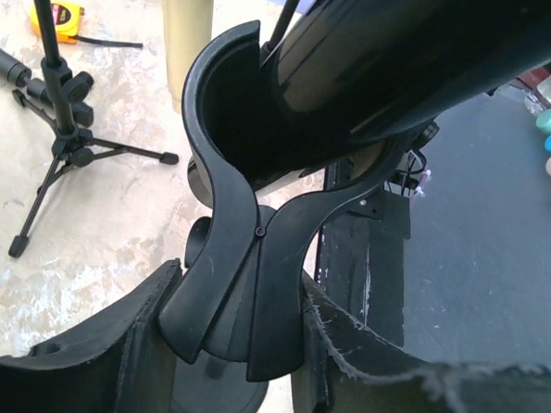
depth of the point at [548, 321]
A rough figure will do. 55 cm
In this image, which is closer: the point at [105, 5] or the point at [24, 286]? the point at [24, 286]
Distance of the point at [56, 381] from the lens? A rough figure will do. 6 cm
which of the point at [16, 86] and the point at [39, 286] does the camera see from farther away the point at [16, 86]
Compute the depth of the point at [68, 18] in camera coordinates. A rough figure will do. 50 cm
